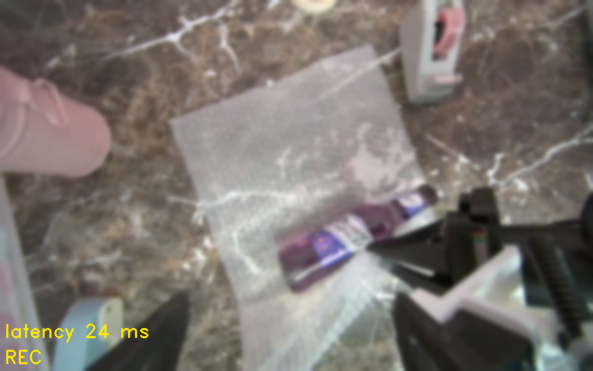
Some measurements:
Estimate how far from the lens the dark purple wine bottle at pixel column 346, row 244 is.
236 millimeters.
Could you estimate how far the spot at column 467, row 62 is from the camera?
311 millimeters.
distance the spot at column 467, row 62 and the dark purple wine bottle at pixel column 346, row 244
319 millimeters.
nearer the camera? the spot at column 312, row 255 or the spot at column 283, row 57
The spot at column 312, row 255.
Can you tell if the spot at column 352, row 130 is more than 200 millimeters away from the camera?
Yes.
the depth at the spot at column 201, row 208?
282 millimeters.
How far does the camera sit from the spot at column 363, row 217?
250 millimeters.
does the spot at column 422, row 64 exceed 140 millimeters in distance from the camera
Yes.
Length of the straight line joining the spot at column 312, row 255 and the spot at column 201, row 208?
160 millimeters.
